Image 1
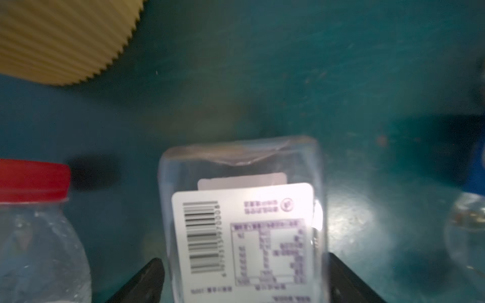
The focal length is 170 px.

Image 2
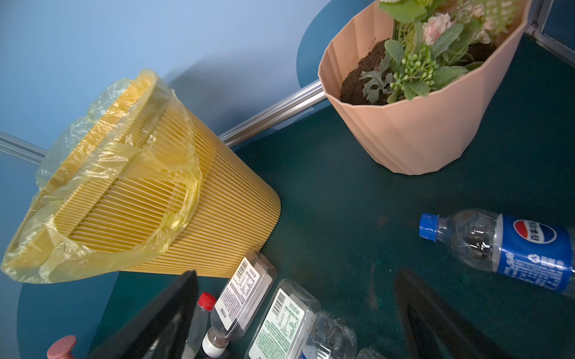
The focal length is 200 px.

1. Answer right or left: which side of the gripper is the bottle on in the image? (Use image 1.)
left
